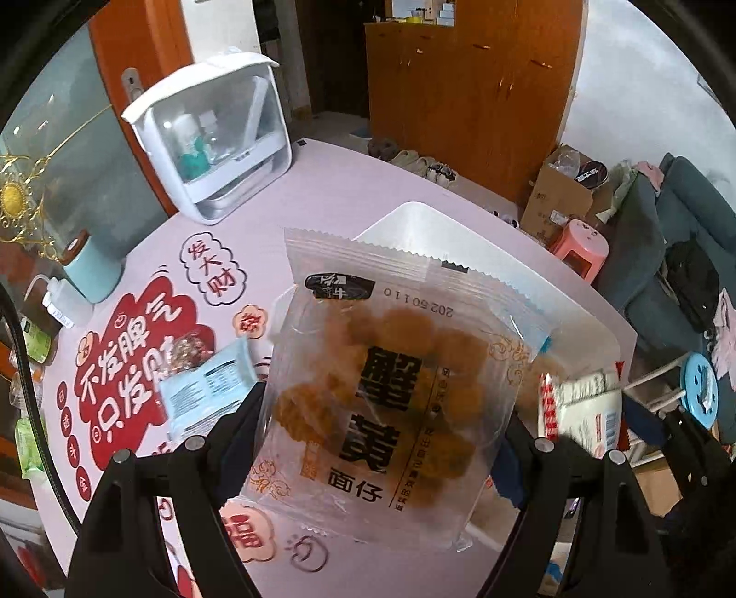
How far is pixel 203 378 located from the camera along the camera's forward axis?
282mm

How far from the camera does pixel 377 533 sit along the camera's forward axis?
0.230 ft

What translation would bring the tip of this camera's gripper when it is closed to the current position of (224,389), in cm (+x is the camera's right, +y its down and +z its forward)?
(-15.7, 5.1, 14.9)

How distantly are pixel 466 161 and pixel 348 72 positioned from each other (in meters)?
1.662

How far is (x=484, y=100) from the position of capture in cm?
119.6

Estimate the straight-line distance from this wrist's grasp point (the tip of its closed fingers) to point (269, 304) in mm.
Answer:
280

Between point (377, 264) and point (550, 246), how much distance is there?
1667mm

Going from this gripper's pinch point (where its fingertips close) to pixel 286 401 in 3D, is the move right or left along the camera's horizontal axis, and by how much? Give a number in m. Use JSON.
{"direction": "left", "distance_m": 0.026}

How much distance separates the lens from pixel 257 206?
496mm

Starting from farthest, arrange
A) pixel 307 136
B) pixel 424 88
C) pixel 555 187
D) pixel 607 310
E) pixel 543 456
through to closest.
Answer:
pixel 307 136
pixel 424 88
pixel 555 187
pixel 607 310
pixel 543 456

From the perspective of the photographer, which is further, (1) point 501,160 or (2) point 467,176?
(2) point 467,176

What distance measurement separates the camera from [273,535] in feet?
0.722

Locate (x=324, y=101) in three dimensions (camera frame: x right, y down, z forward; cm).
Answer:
(-45.9, -236.3, 252.3)

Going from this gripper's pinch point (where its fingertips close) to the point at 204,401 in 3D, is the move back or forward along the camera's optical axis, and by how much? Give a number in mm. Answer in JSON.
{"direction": "forward", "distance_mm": 144}

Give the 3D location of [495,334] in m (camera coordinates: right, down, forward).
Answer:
(0.040, 0.007, 0.081)

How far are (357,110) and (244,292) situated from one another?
2.892 m

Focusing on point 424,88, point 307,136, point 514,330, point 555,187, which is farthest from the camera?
point 307,136

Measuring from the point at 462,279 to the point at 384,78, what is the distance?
83.70 inches

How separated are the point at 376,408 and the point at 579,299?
1.402 feet

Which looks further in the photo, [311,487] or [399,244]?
[399,244]

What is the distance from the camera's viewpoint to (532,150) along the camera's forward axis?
1.230 metres

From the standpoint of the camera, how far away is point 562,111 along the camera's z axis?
0.913 metres

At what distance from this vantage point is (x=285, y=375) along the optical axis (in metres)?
0.091

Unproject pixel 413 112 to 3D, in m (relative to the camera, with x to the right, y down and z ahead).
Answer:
(0.326, -1.370, 1.576)

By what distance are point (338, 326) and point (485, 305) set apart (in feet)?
0.155

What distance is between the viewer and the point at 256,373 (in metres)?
0.321

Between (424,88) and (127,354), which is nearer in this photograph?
(127,354)
